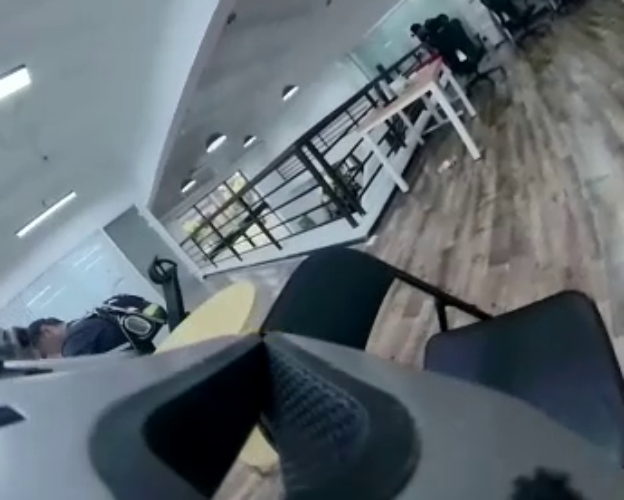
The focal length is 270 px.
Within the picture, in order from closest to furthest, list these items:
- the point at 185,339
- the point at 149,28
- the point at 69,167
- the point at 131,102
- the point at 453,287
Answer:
the point at 185,339 < the point at 453,287 < the point at 149,28 < the point at 131,102 < the point at 69,167

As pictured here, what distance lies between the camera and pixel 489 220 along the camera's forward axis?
1432 mm

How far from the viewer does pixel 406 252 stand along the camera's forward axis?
5.856 ft

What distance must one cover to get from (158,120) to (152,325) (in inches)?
105.45

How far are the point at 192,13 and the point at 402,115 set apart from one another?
250.3 centimetres

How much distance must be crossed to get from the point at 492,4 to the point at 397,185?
11.299ft

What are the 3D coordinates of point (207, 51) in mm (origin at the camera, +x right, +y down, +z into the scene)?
(-876, -1693, 1833)

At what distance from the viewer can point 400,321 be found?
137.0 centimetres

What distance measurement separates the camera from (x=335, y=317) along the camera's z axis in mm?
520

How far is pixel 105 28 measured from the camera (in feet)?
6.166

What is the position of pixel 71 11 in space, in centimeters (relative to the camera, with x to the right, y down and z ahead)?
(-230.7, -223.6, 137.2)

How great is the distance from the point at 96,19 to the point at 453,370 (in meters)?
3.804

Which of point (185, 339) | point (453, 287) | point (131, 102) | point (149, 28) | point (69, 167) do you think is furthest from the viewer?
point (69, 167)

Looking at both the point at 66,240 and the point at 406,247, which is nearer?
the point at 406,247

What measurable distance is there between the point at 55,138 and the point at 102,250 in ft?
7.601

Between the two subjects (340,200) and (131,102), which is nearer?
(340,200)

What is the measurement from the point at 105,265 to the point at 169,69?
4.094 m

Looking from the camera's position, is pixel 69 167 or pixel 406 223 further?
pixel 69 167

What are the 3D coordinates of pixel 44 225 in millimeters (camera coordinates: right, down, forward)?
(-4840, -221, 3583)

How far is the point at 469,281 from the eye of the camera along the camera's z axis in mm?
1245

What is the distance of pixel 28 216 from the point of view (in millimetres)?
3552

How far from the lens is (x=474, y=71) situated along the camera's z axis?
3030mm

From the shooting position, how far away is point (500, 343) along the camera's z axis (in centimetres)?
54.0
